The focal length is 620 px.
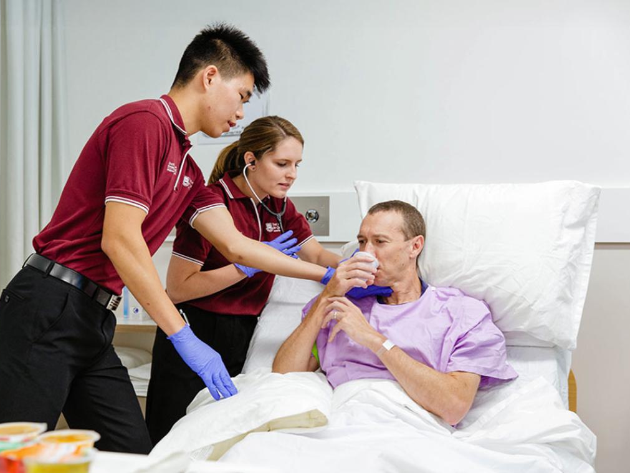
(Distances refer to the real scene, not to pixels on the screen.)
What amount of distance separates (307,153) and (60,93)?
108cm

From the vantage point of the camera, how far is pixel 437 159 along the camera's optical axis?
230 cm

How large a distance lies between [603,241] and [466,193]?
24.1 inches

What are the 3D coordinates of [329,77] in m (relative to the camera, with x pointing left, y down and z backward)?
(-0.06, -0.61, -2.42)

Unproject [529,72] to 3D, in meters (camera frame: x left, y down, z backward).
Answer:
(-0.76, -0.58, -2.22)

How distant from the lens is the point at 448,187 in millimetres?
1898

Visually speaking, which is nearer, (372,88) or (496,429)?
(496,429)

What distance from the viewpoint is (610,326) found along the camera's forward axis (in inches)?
84.4

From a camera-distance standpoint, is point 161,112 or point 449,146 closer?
point 161,112

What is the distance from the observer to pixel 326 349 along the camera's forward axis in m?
1.71

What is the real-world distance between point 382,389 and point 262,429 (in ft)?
1.01

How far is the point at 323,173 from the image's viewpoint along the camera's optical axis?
2419 millimetres

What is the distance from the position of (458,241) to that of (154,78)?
152cm

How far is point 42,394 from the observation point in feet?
4.47

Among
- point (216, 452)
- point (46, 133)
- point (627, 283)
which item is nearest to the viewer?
point (216, 452)

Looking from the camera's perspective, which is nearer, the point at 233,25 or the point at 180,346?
the point at 180,346

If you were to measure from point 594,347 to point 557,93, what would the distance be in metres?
0.89

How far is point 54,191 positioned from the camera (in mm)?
2612

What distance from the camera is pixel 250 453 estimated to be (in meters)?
1.18

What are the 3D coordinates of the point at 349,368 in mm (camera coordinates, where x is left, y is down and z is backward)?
(-90, 346, -1641)

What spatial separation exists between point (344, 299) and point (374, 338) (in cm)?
15

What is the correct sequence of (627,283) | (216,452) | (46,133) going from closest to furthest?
(216,452)
(627,283)
(46,133)

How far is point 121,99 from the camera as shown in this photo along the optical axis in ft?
8.67
